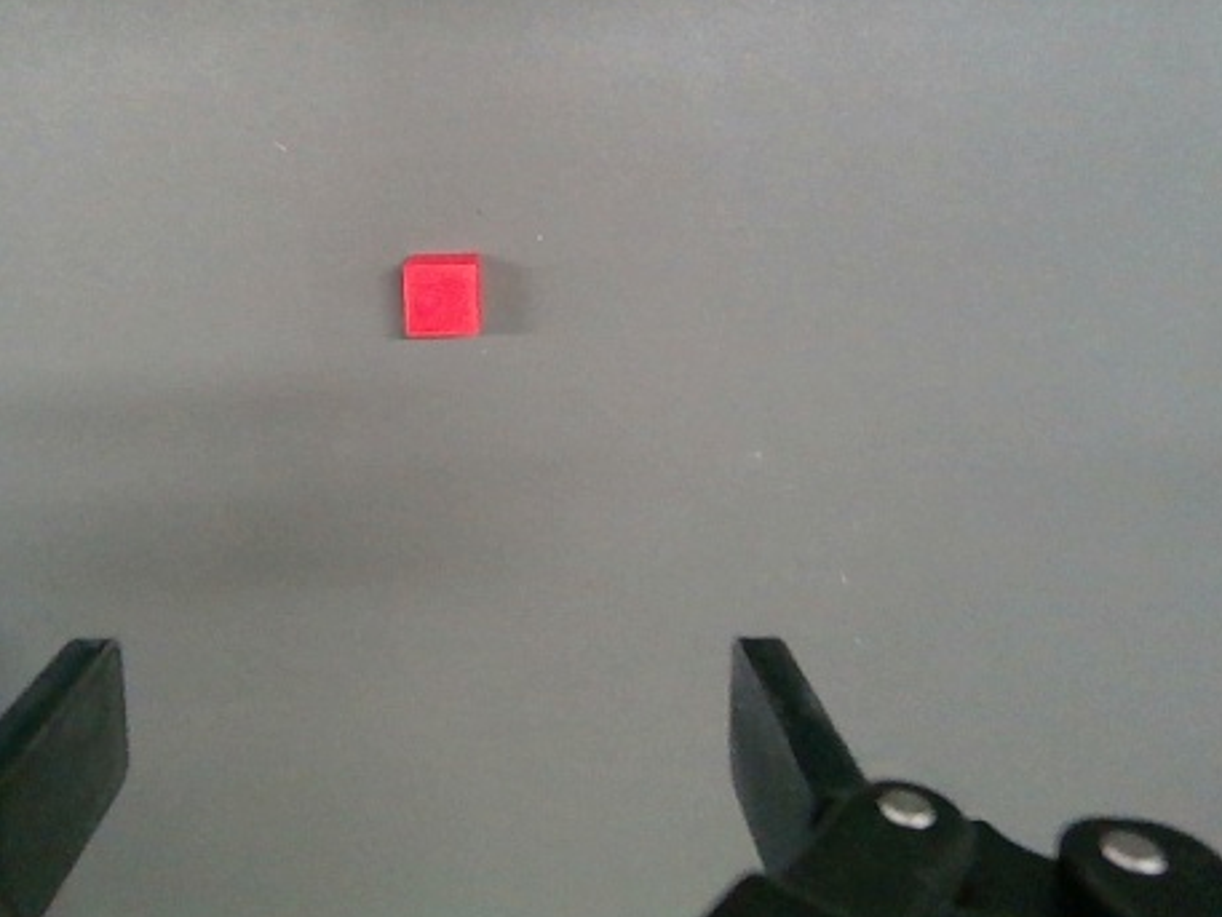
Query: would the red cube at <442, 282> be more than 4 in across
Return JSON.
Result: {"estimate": false}
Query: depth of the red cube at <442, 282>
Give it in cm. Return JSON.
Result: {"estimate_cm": 53.0}
